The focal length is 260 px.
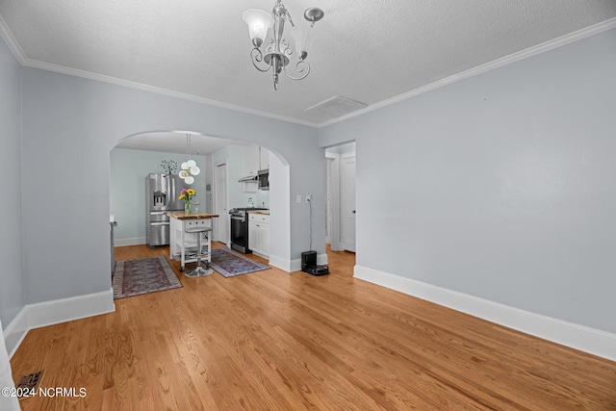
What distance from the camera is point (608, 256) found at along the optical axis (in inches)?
80.3

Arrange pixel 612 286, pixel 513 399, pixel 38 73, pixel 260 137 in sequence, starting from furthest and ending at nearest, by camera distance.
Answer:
1. pixel 260 137
2. pixel 38 73
3. pixel 612 286
4. pixel 513 399

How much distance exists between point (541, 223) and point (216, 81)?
359 centimetres

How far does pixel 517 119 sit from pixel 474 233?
1.18 metres

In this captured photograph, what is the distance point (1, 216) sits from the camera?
2027mm

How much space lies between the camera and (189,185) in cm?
759

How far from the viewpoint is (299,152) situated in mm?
4473

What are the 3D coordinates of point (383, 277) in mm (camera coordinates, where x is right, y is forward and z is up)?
(1070, 3650, -1022)

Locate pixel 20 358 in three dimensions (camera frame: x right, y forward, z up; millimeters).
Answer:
(-2239, 2010, -1193)

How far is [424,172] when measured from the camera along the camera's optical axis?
3182mm

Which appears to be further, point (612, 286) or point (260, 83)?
point (260, 83)

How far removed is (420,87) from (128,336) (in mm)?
4083

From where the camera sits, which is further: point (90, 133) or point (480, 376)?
point (90, 133)

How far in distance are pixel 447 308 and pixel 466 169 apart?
1.57 metres

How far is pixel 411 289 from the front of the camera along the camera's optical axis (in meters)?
3.30

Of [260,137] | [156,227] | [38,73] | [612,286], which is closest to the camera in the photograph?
[612,286]

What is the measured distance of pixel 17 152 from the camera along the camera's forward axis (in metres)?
2.39

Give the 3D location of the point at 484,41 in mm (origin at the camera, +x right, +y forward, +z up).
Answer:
(1537, 2244, 1424)

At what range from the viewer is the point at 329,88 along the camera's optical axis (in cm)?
316

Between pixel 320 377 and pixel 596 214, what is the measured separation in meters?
2.54

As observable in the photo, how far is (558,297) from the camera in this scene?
88.8 inches

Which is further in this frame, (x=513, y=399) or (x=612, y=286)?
(x=612, y=286)

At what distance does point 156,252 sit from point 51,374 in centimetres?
452
